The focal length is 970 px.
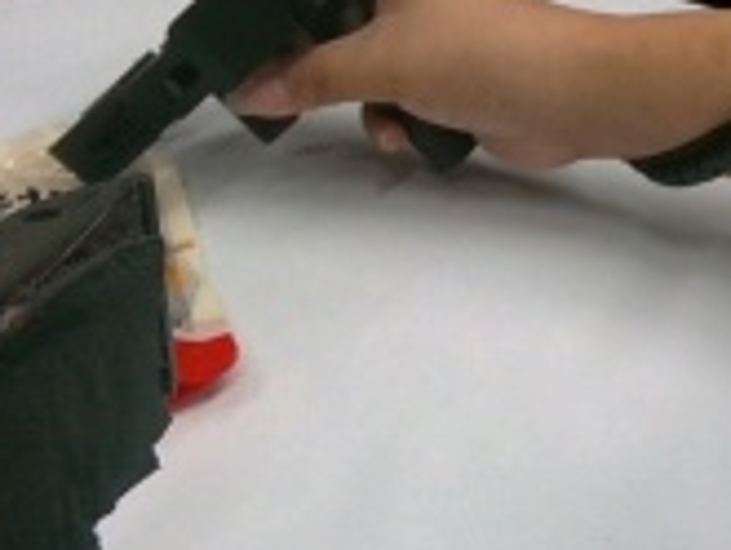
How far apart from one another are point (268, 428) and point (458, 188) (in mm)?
142

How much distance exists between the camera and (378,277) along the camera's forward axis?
1.133 feet

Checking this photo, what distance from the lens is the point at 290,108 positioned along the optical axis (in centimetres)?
35.5

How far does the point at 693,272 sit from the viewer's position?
0.339 m

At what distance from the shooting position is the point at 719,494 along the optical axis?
261 millimetres

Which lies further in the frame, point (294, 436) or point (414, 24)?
point (414, 24)

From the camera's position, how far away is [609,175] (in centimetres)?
39.4

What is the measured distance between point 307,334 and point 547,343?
0.078 metres

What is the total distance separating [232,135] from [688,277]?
8.06 inches

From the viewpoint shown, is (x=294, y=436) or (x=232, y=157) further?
(x=232, y=157)

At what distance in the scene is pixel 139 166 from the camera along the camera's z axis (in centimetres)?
40.2

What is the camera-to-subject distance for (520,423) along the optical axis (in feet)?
0.939

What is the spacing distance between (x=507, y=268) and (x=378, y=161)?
89mm

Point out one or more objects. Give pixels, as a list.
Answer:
- pouch (28, 201)

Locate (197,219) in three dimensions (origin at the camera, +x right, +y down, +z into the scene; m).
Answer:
(-0.062, -0.022, 0.377)

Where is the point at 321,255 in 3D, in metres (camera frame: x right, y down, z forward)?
(-0.015, -0.008, 0.356)

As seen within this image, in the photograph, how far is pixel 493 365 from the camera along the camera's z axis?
306 millimetres

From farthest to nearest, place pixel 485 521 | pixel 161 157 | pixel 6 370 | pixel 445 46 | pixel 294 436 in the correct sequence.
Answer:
1. pixel 161 157
2. pixel 445 46
3. pixel 294 436
4. pixel 485 521
5. pixel 6 370
